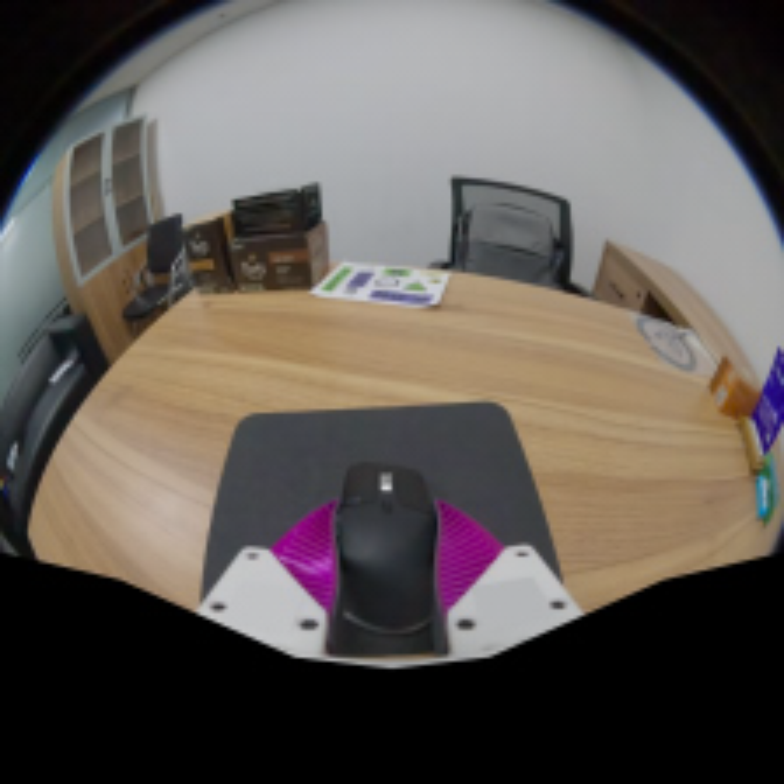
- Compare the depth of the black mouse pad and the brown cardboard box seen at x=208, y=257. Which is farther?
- The brown cardboard box
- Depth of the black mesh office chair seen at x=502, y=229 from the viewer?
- 760 mm
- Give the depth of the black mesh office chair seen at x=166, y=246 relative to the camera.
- 1475 mm
